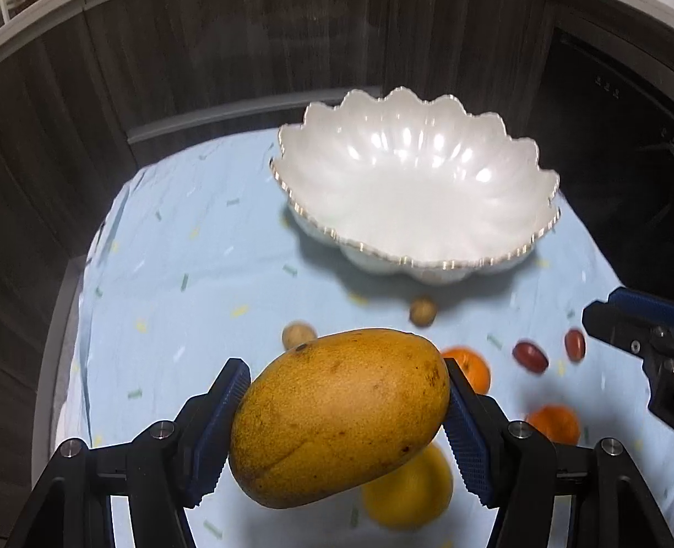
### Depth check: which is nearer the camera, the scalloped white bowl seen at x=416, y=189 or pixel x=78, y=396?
pixel x=78, y=396

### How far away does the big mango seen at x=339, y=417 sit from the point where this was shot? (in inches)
approximately 3.2 inches

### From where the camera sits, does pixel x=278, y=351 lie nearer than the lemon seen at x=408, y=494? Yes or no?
no

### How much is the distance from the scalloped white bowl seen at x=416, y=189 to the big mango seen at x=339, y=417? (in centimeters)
approximately 32.0 centimeters

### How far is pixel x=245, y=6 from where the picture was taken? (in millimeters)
approximately 461 millimeters

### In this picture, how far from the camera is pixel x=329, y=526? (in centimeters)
approximately 17.3 centimeters

